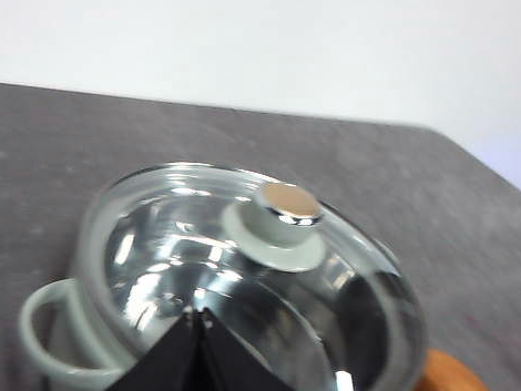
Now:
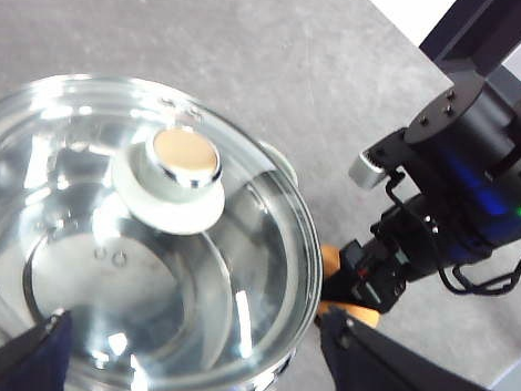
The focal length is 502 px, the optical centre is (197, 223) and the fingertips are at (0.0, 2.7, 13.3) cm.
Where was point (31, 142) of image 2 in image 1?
[156, 214]
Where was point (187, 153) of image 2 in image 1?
[291, 200]
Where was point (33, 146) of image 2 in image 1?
[157, 219]
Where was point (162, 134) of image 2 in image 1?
[269, 185]
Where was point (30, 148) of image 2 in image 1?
[154, 220]
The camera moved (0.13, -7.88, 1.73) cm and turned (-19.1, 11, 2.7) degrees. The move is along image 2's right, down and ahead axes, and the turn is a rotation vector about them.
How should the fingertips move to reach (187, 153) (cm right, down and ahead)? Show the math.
Same point in image 1: (291, 200)
Lens distortion: small
Corrected for the turn = (291, 200) rotated by (19.1, -11, -2.7) degrees = (191, 22)
Parallax in y = 22 − 153 = -131 px
Pixels from centre = 22 − 223 = -201 px
Depth = (focal length × move down − pixels from centre × move ahead) / parallax = (502 × (-7.88) − (-201) × 1.73) / (-131) = (-3955.76 − (-347.73)) / (-131) = -3608.03 / (-131) = 27.5 cm
Right of the camera = (x − centre x) × depth / focal length = (187 − 197) × 27.5 / 502 = -0.5 cm
Down from the camera = (y − centre y) × depth / focal length = (153 − 223) × 27.5 / 502 = -3.8 cm
Offset = (right, down, depth) − fingertips = (-0.5, -3.8, 27.5) − (0.0, 2.7, 13.3) = (-0.5, -6.5, 14.2) cm
Would the fingertips close on that exact spot? no
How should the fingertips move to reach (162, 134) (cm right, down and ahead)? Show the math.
Same point in image 1: (269, 185)
Lens distortion: small
Corrected for the turn = (269, 185) rotated by (19.1, -11, -2.7) degrees = (167, 5)
Parallax in y = 5 − 134 = -129 px
Pixels from centre = 5 − 223 = -218 px
Depth = (focal length × move down − pixels from centre × move ahead) / parallax = (502 × (-7.88) − (-218) × 1.73) / (-129) = (-3955.76 − (-377.14)) / (-129) = -3578.62 / (-129) = 27.7 cm
Right of the camera = (x − centre x) × depth / focal length = (162 − 197) × 27.7 / 502 = -1.9 cm
Down from the camera = (y − centre y) × depth / focal length = (134 − 223) × 27.7 / 502 = -4.9 cm
Offset = (right, down, depth) − fingertips = (-1.9, -4.9, 27.7) − (0.0, 2.7, 13.3) = (-1.9, -7.6, 14.4) cm
Would the fingertips close on that exact spot? no
